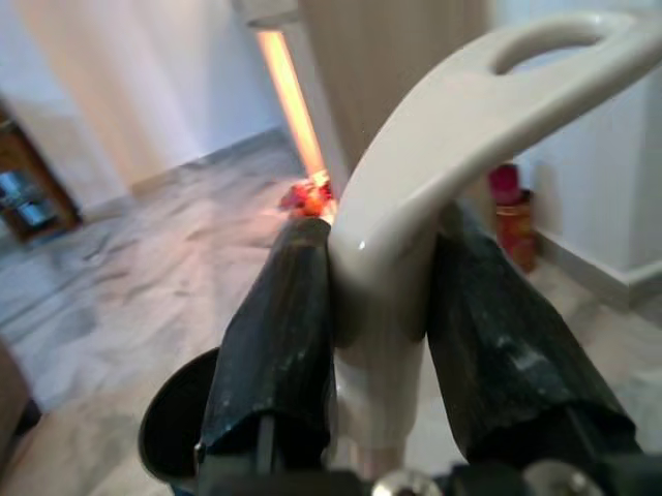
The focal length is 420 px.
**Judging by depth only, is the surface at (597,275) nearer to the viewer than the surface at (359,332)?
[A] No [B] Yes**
A

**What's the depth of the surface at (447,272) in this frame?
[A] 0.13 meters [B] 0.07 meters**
B

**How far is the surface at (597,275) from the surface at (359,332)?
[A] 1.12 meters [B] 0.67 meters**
A

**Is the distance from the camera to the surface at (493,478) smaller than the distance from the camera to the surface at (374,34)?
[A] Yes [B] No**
A

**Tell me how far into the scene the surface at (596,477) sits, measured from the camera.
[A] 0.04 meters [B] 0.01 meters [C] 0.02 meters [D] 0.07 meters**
D

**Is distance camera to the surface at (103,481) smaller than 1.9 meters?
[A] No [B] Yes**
B

